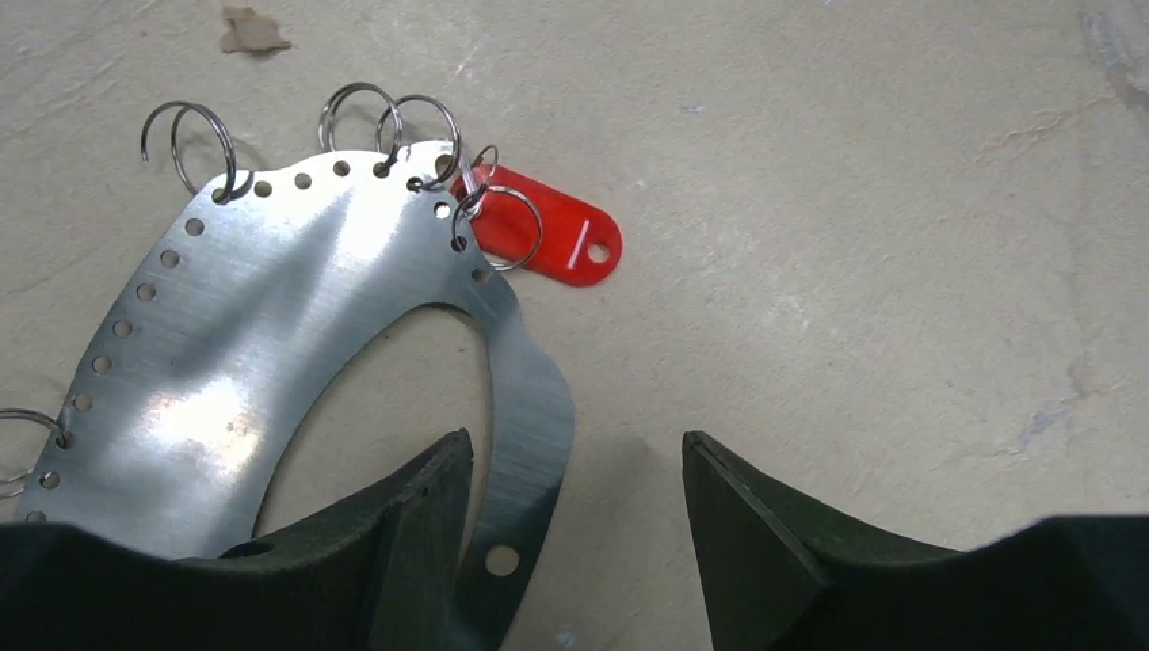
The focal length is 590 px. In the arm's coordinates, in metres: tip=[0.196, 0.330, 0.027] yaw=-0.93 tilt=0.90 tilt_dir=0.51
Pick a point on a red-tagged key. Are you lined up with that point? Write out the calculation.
Red-tagged key: at (580, 247)
Spot straight below the gripper: (567, 473)
Offset right in the image: about 0.002 m
Offset up in the image: about 0.062 m
Image right, in the arm's axes = (cos(yaw), sin(yaw)) = (cos(-0.93), sin(-0.93)) = (0.598, -0.802)
Image up, in the arm's axes = (-sin(yaw), cos(yaw)) = (0.802, 0.598)
Move = offset right * image right + offset up * image up = 0.002 * (0.598, -0.802) + 0.062 * (0.802, 0.598) = (0.051, 0.035) m
Target = tip + move = (0.196, 0.330) + (0.051, 0.035) = (0.247, 0.365) m
Distance to move = sqrt(0.051^2 + 0.035^2) = 0.062 m
Lined up (within 0.02 m)? 0.062 >= 0.02, so no
